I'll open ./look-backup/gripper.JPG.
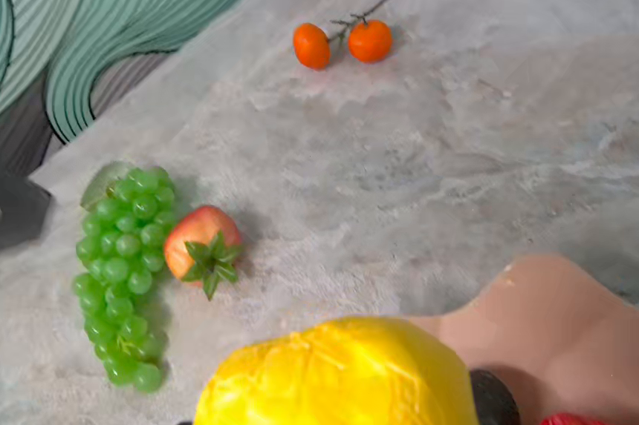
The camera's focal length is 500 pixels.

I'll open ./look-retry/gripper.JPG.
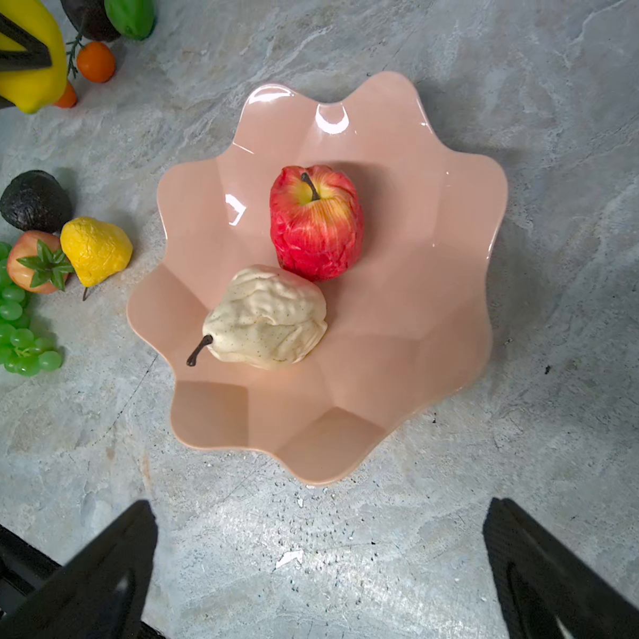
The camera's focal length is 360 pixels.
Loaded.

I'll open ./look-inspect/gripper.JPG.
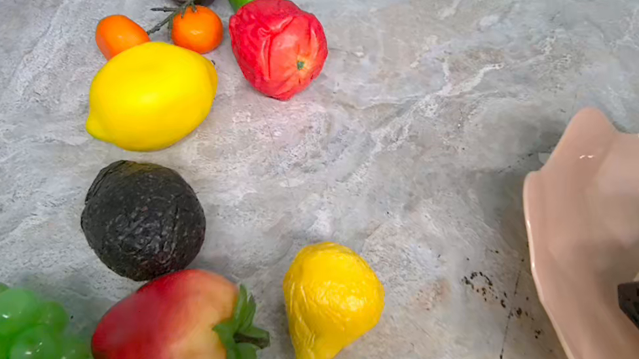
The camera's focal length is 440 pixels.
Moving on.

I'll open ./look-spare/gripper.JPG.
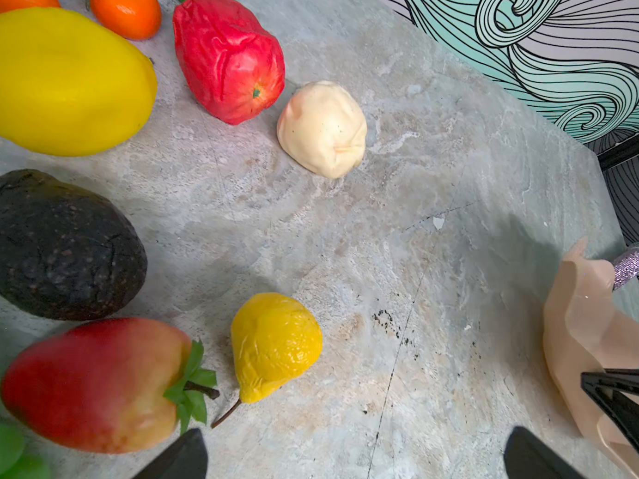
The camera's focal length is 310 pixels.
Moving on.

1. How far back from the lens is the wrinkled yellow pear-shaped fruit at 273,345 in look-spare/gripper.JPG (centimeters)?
approx. 17.0 cm
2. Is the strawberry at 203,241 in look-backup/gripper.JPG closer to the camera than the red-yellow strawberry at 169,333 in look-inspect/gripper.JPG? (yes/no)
no
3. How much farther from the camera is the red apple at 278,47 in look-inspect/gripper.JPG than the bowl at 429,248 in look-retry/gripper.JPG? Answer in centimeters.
8.0 cm
